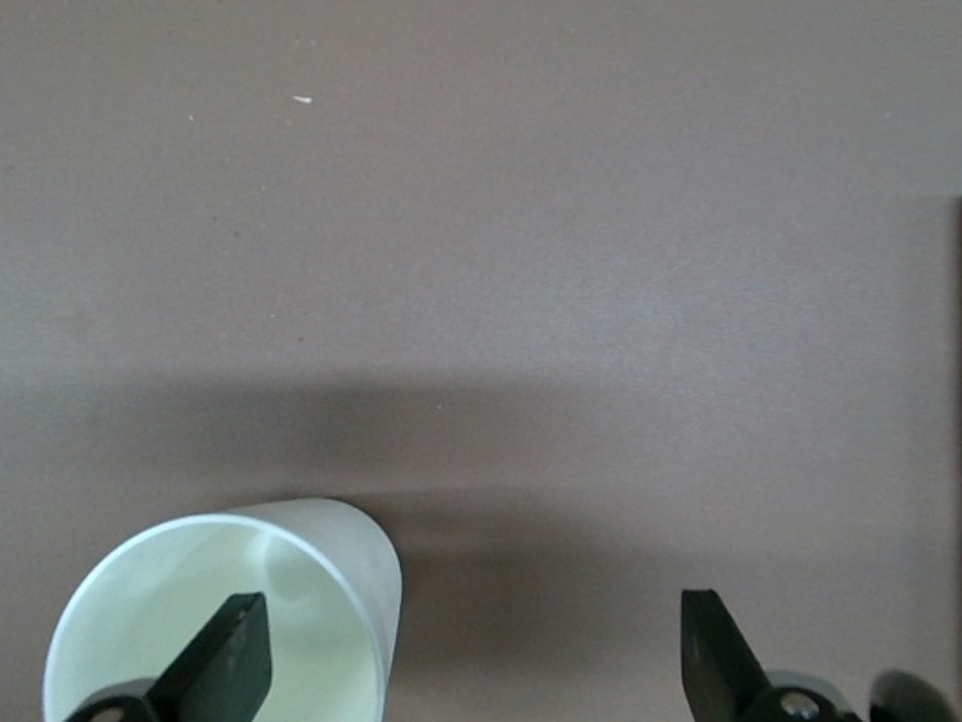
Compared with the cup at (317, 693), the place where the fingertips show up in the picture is higher.
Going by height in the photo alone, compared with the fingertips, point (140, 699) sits lower.
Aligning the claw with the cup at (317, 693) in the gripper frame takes 2.0 inches to the left and 2.0 inches down.
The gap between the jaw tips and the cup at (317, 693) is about 3.3 inches.
